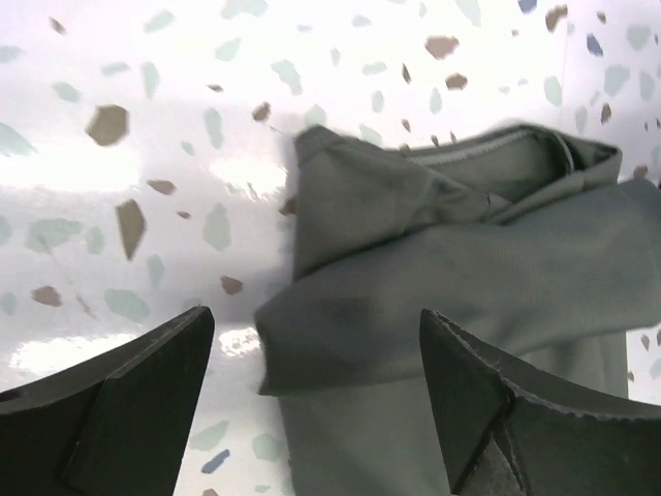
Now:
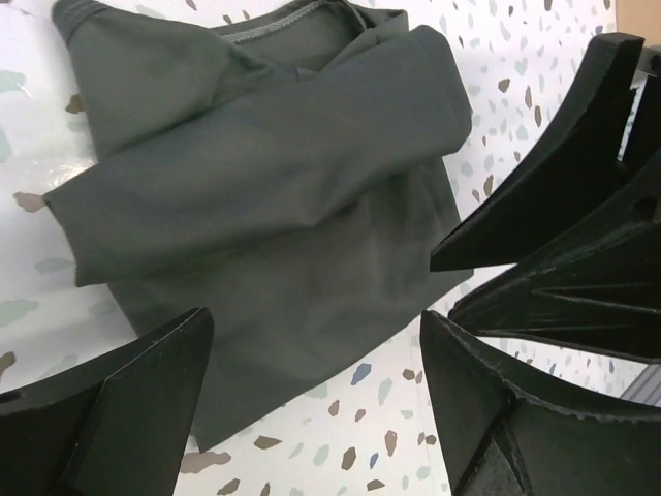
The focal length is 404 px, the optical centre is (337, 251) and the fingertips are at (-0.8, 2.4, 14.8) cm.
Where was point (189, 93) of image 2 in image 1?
[389, 220]
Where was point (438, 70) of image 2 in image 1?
[653, 237]
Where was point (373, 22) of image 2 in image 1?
[582, 158]
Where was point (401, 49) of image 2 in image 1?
[612, 204]
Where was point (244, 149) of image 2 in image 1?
[427, 286]
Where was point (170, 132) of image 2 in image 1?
[364, 255]
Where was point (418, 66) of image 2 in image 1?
[630, 228]
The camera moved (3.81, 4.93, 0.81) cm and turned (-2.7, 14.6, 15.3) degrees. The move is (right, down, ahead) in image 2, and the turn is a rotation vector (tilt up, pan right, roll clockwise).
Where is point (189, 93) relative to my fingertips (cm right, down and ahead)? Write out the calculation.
In image 1: (389, 220)
Lens distortion: small
Corrected for the turn = (389, 220) rotated by (2.7, -14.6, -15.3) degrees = (274, 202)
Disparity in y = 202 - 93 = 109 px
Pixels from centre = 202 - 251 = -49 px
Depth = (focal length * move down - pixels from centre * move ahead) / disparity = (404 * 4.93 - (-49) * 0.81) / 109 = (1991.72 - (-39.69)) / 109 = 2031.41 / 109 = 18.6 cm
Right of the camera = (x - centre x) * depth / focal length = (189 - 337) * 18.6 / 404 = -6.8 cm
Down from the camera = (y - centre y) * depth / focal length = (93 - 251) * 18.6 / 404 = -7.3 cm
Offset = (right, down, depth) - fingertips = (-6.8, -7.3, 18.6) - (-0.8, 2.4, 14.8) = (-6.0, -9.7, 3.8) cm
Between the fingers? no
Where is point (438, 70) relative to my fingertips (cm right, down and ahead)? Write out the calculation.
In image 1: (653, 237)
Lens distortion: small
Corrected for the turn = (653, 237) rotated by (2.7, -14.6, -15.3) degrees = (500, 162)
Disparity in y = 162 - 70 = 92 px
Pixels from centre = 162 - 251 = -89 px
Depth = (focal length * move down - pixels from centre * move ahead) / disparity = (404 * 4.93 - (-89) * 0.81) / 92 = (1991.72 - (-72.09)) / 92 = 2063.81 / 92 = 22.4 cm
Right of the camera = (x - centre x) * depth / focal length = (438 - 337) * 22.4 / 404 = 5.6 cm
Down from the camera = (y - centre y) * depth / focal length = (70 - 251) * 22.4 / 404 = -10.0 cm
Offset = (right, down, depth) - fingertips = (5.6, -10.0, 22.4) - (-0.8, 2.4, 14.8) = (6.4, -12.4, 7.6) cm
Between the fingers? no
